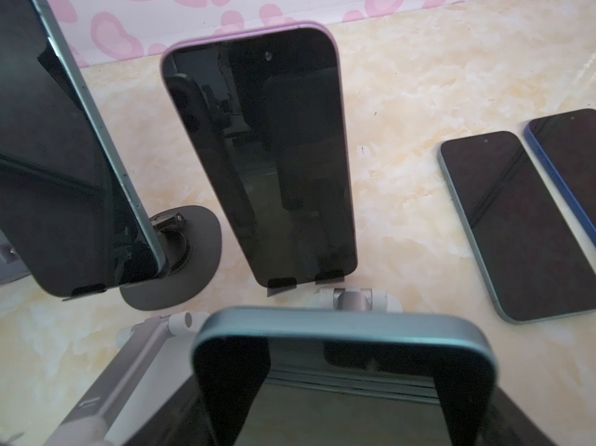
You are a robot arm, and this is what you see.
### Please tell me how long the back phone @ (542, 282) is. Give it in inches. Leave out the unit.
5.7

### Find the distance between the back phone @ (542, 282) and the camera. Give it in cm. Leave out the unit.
18.8

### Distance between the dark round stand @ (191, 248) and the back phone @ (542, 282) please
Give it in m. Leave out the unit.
0.262

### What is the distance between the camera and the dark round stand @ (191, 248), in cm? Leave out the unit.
22.7

